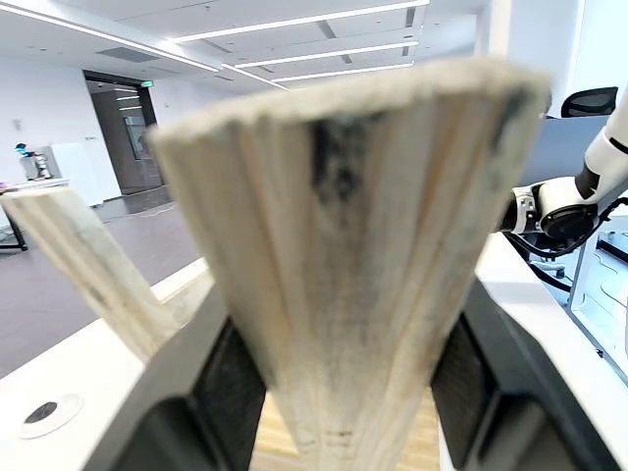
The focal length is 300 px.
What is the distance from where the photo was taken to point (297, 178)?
1.80 inches

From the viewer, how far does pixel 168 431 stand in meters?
0.052

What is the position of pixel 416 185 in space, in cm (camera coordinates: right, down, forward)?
(1.3, -1.0, 4.7)

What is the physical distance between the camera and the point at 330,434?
0.272ft

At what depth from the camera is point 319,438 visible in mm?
85

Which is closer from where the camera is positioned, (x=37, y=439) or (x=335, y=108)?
(x=335, y=108)

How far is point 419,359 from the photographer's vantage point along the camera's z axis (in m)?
0.065

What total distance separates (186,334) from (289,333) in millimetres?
20

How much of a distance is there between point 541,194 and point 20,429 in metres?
0.675

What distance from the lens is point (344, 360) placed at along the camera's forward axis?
0.209ft

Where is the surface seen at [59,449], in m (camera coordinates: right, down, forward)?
(-0.264, 0.192, 0.282)

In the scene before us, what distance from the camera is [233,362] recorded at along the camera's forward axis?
6.0 centimetres

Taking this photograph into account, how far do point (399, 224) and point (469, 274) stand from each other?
0.018m

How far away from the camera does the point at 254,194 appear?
0.159 feet

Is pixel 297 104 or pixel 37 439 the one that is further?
pixel 37 439

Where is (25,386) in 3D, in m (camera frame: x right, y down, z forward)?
(-0.381, 0.167, 0.362)

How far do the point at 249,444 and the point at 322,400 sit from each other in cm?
1.9

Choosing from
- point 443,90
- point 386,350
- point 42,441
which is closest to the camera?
point 443,90

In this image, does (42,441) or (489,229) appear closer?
(489,229)

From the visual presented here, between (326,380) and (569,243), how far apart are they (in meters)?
0.466

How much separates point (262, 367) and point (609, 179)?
1.486ft

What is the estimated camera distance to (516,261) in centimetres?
60.3

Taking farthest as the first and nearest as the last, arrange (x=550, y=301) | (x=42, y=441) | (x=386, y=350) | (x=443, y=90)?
(x=550, y=301) → (x=42, y=441) → (x=386, y=350) → (x=443, y=90)
